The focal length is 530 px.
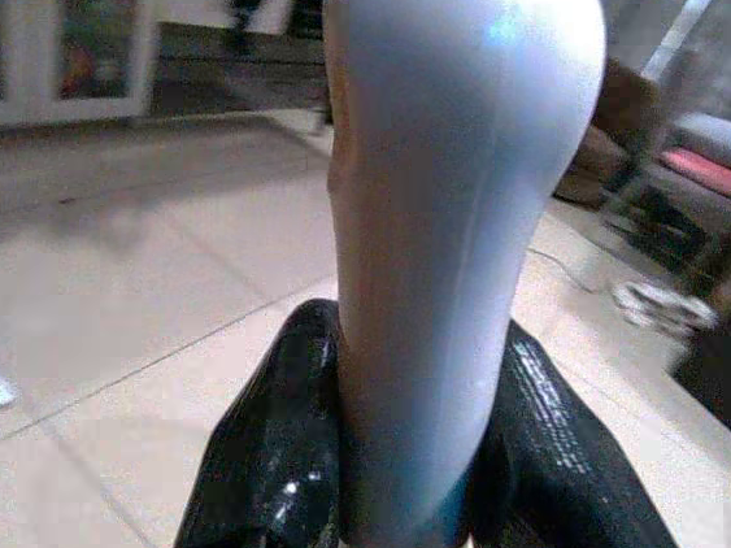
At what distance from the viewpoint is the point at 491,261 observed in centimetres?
5.6

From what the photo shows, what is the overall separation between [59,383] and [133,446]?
159mm

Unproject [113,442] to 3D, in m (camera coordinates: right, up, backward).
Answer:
(-0.369, -0.246, -0.760)

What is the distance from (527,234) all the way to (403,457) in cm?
3.0

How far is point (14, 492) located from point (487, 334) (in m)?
0.812

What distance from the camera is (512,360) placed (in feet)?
0.224

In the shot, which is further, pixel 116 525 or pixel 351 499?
pixel 116 525

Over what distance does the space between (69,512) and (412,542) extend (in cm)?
76.9

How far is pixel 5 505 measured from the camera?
2.135 feet

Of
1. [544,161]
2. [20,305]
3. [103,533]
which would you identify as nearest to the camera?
[544,161]

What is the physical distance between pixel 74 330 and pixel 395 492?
0.955 meters

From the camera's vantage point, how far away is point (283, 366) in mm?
65

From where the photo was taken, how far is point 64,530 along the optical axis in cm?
65.3

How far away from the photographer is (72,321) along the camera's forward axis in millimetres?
889

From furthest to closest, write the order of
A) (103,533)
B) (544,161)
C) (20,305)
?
(20,305)
(103,533)
(544,161)

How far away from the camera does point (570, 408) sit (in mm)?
63

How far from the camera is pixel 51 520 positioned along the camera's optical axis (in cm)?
65.6

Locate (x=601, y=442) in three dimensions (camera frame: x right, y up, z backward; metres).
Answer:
(0.027, -0.019, -0.061)

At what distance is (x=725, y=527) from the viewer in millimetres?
1050

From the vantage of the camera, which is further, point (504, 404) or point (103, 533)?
point (103, 533)

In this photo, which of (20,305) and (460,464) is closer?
(460,464)

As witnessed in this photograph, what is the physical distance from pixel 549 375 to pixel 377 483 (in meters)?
0.026

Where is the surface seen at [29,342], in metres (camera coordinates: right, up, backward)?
(-0.542, -0.110, -0.831)
